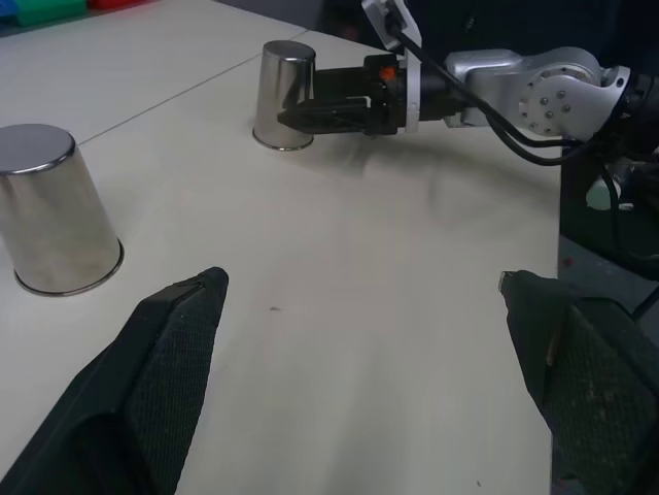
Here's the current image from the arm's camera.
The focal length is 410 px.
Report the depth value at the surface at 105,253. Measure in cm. 22.9 centimetres.
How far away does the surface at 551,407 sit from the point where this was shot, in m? 0.077 metres.
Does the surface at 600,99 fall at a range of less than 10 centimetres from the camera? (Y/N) N.
